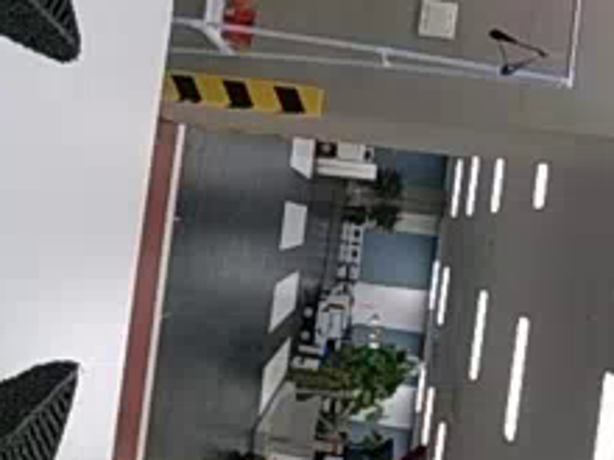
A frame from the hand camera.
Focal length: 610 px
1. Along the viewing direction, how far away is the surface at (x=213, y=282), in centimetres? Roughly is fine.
417 centimetres
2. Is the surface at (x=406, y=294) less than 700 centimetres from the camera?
No
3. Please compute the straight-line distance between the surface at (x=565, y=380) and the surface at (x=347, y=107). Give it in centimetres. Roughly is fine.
383 centimetres
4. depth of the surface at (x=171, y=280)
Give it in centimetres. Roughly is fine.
334 centimetres
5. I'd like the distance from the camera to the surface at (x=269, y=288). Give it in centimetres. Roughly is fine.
636 centimetres
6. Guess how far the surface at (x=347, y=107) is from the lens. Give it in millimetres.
2090 millimetres
